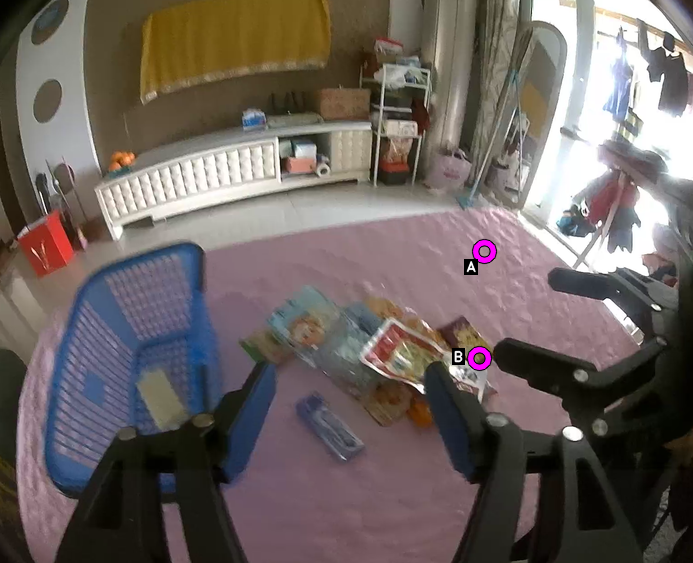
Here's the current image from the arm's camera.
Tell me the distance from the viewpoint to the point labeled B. 0.315 meters
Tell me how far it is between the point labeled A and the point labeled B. 0.264 meters
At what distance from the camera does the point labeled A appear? 0.501 meters
